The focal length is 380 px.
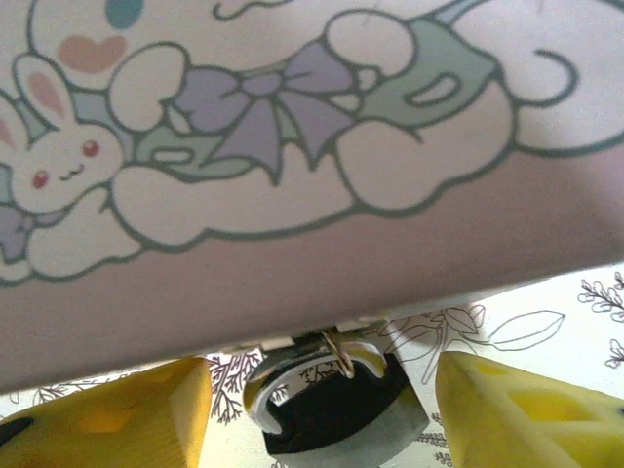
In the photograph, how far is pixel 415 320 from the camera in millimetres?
104

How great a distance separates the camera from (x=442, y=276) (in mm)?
49

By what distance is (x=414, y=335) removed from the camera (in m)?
0.103

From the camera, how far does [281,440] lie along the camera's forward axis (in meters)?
0.087

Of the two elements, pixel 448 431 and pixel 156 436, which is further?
pixel 448 431

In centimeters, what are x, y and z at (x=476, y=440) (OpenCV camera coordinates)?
(3.2, 4.1, 7.4)

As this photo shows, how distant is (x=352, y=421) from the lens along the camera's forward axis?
0.285 feet

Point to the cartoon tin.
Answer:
[292,146]

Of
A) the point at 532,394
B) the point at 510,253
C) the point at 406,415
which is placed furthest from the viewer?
the point at 406,415

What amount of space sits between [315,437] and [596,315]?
0.259 feet

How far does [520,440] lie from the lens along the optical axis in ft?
0.193

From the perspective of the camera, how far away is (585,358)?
96 millimetres

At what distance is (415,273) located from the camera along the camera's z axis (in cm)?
5.0

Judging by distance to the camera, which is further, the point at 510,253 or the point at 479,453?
the point at 479,453

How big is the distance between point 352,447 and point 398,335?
0.031 m

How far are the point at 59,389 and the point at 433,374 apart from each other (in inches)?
4.25

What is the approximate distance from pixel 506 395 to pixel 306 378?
48 mm

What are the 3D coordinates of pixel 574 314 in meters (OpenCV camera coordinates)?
(0.069, 0.021, 0.099)
